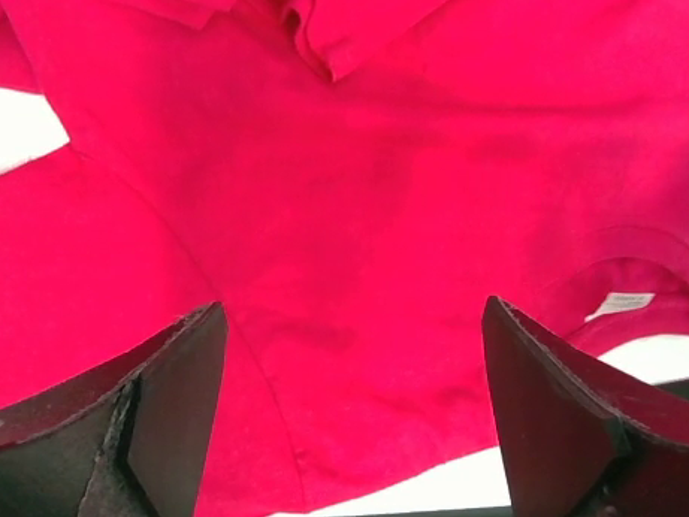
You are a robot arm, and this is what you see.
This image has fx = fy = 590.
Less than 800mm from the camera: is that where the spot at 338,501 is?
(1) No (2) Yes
2
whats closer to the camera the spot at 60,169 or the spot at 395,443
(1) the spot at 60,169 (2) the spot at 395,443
1
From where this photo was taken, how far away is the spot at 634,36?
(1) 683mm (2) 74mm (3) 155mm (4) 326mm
4
